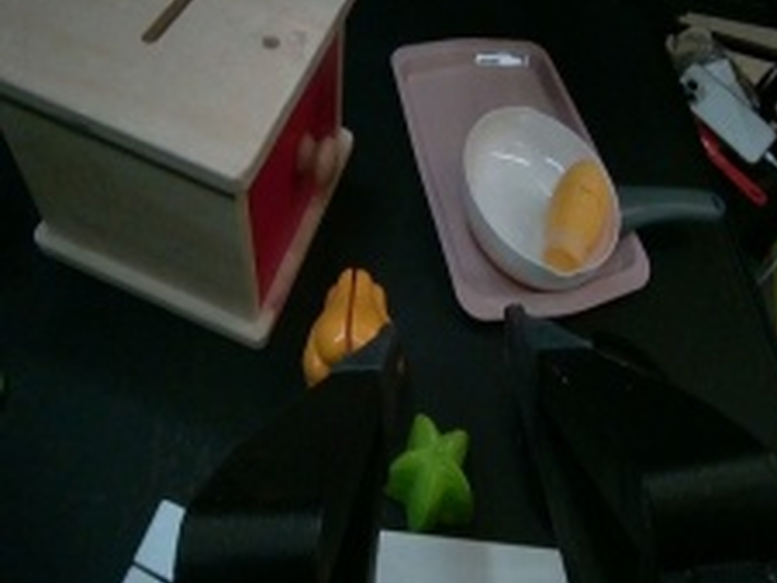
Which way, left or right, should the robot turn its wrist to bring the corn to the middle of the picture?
right

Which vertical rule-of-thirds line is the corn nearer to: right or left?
right

